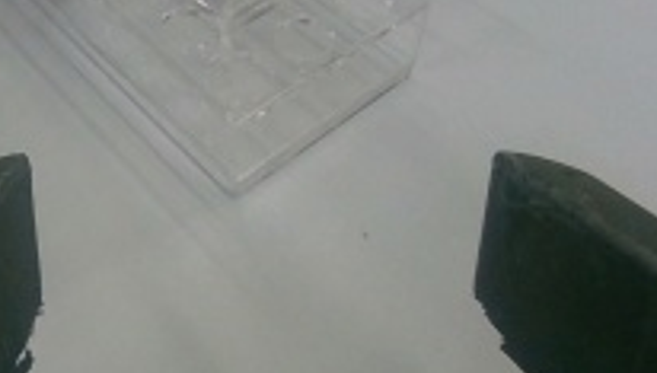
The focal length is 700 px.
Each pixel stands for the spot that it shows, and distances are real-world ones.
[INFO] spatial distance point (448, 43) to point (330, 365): 0.129 m
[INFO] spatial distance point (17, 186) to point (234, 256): 0.120 m
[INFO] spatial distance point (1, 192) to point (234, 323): 0.118 m
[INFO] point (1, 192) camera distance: 0.081 m
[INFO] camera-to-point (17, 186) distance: 0.085 m
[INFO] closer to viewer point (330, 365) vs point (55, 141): point (330, 365)
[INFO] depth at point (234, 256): 0.203 m
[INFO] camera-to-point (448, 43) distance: 0.260 m
